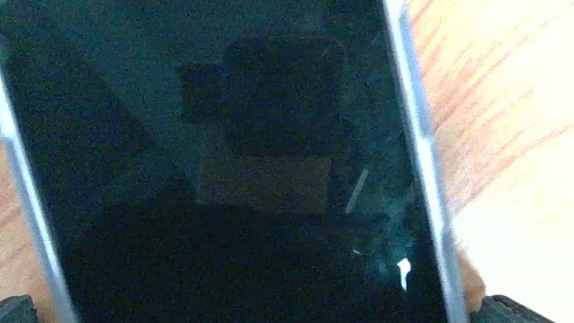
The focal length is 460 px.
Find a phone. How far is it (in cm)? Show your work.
Pixel: (196, 55)
Edges: (19, 189), (425, 108)
Size in the image = √((425 - 19)² + (189 - 108)²) = 414 px
Physical size ≈ 8.2 cm
Distance from the camera = focal length × physical size / size in the image = 460 × 8.2 / 414 = 9.1 cm
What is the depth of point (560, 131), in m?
0.090
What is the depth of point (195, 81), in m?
0.085
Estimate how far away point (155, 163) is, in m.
0.088
